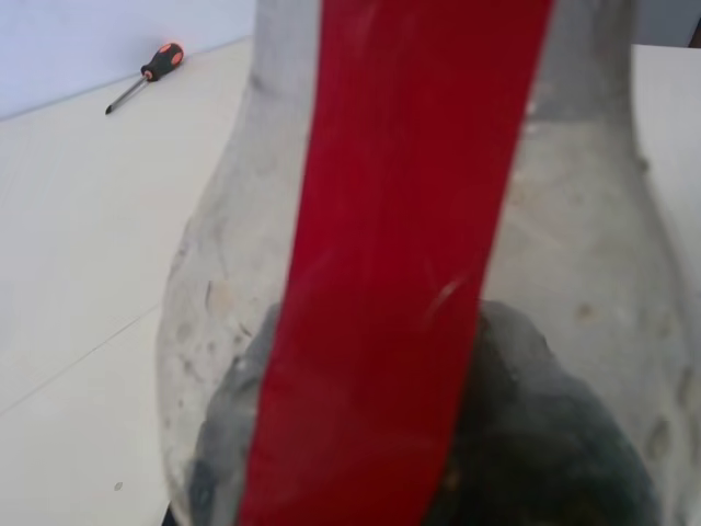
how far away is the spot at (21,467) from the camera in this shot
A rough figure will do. 16 cm.
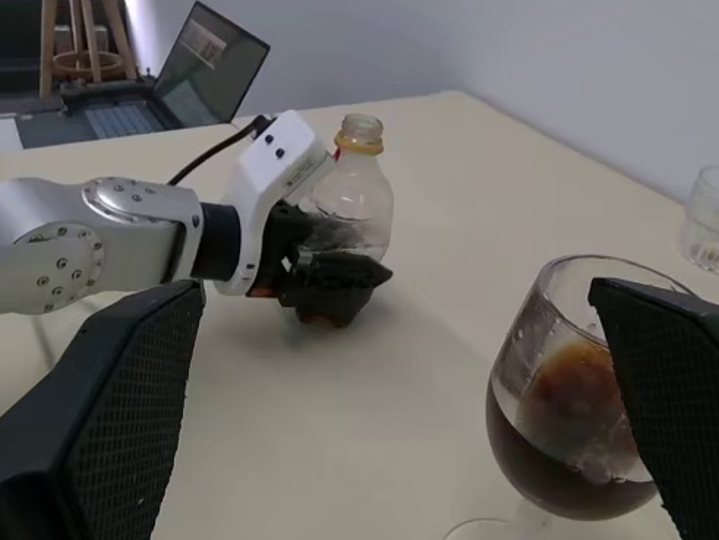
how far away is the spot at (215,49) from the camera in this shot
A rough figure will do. 95 cm.
